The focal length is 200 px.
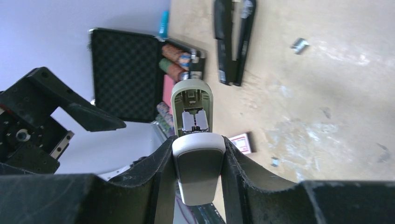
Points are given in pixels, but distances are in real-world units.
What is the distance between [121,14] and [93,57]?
0.161 metres

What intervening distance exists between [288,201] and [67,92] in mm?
289

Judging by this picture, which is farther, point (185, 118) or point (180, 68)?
point (180, 68)

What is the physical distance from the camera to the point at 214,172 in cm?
12.9

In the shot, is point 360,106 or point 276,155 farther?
point 276,155

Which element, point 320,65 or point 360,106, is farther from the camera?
point 320,65

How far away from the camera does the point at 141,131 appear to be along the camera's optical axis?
886mm

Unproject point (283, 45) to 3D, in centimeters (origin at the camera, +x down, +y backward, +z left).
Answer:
(-10.2, -29.6, -12.1)

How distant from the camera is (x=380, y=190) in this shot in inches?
1.26

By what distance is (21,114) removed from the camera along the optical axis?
227 mm

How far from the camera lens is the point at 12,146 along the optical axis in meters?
0.224

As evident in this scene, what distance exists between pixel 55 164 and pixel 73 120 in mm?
551

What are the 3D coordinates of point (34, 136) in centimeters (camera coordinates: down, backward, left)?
(2.7, -24.4, 20.3)

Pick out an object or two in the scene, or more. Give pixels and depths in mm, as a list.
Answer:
- pale green oblong case (192,100): 144 mm

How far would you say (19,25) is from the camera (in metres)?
0.535

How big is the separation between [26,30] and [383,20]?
75.6 cm

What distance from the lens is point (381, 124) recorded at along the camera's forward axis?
20.6cm

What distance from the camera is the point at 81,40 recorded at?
0.616m
